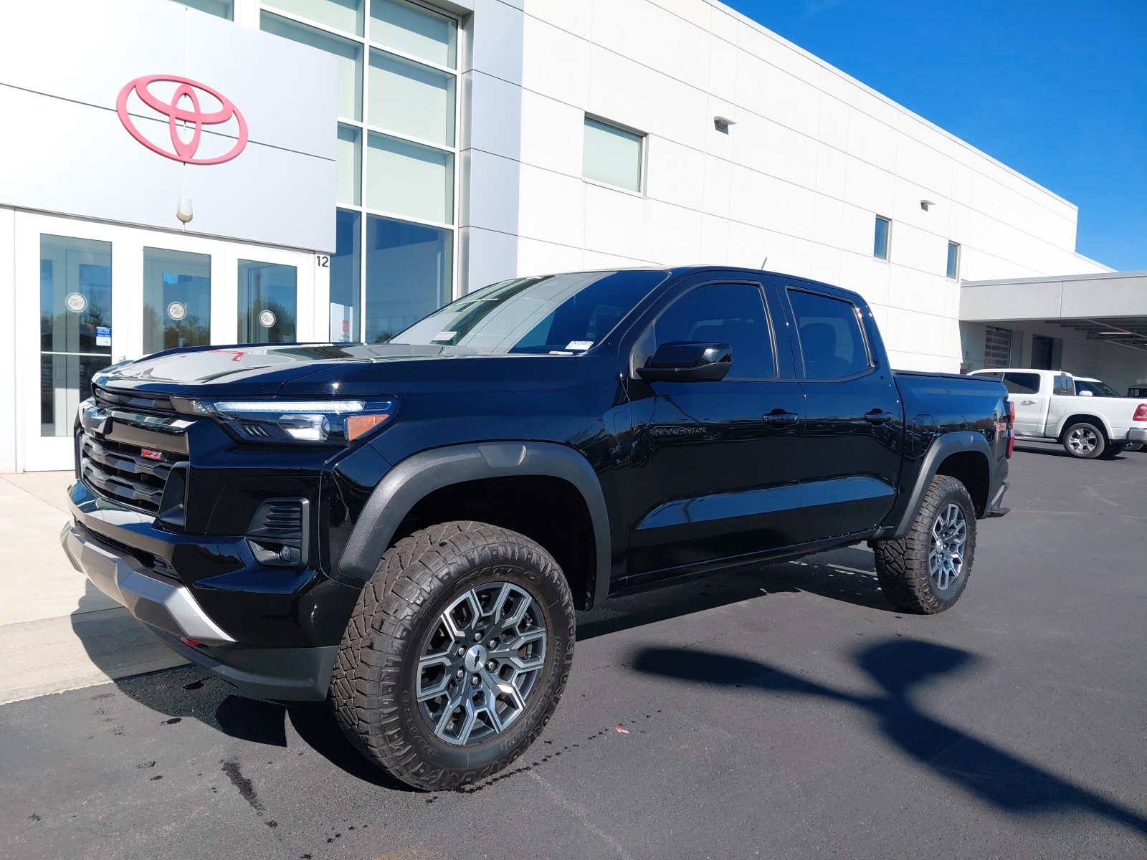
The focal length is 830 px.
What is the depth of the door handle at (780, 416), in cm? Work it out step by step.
Edges: (761, 418), (799, 418)
Real span ≈ 16.3 cm
Span in pixels = 799 − 761 = 38 px
Distance from the camera = focal length × real span ÷ span in pixels = 830 × 16.3 ÷ 38 = 356.0 cm
